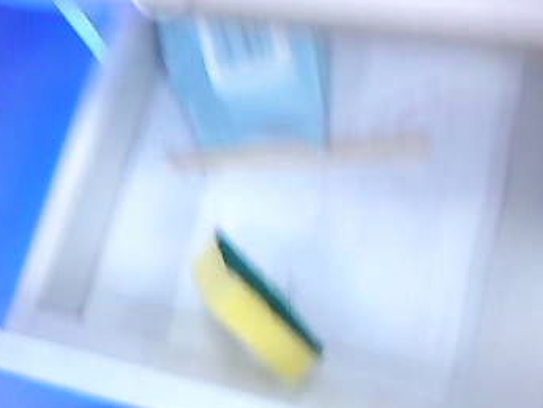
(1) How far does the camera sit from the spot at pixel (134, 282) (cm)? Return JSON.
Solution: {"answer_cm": 53.6}
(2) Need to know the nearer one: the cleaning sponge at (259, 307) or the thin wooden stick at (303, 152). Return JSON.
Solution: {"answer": "cleaning sponge"}
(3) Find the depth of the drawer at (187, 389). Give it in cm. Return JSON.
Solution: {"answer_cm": 36.8}
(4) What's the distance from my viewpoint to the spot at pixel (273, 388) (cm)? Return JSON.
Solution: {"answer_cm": 46.1}
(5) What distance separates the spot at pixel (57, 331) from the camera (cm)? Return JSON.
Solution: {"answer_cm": 48.1}
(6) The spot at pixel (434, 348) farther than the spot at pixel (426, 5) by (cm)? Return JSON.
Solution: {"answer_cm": 10.4}
